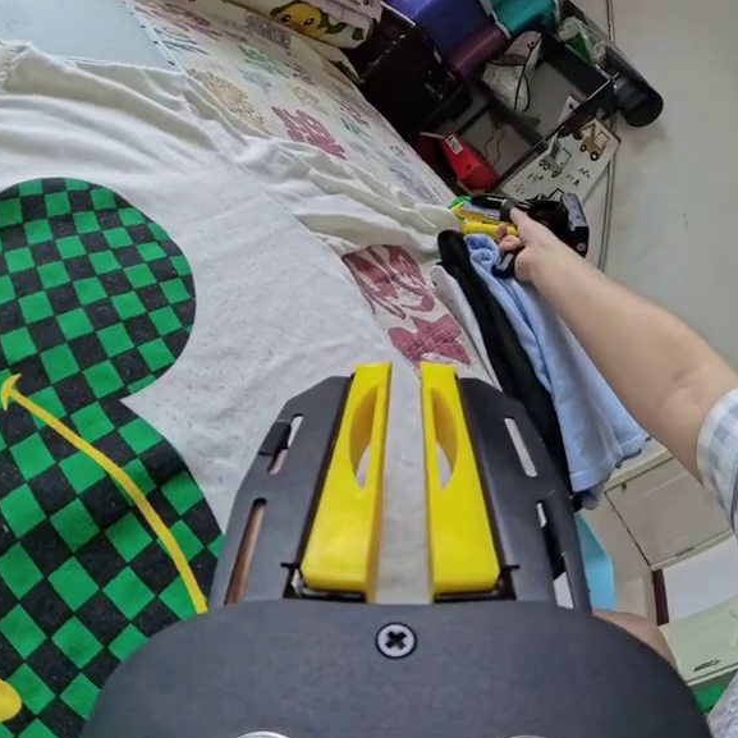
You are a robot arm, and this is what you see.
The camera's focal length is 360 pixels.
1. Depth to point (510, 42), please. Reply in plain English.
The depth of point (510, 42) is 1.41 m.
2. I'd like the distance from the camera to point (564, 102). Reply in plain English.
From where the picture was taken, point (564, 102) is about 1.54 m away.
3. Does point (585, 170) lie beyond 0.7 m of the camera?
Yes.
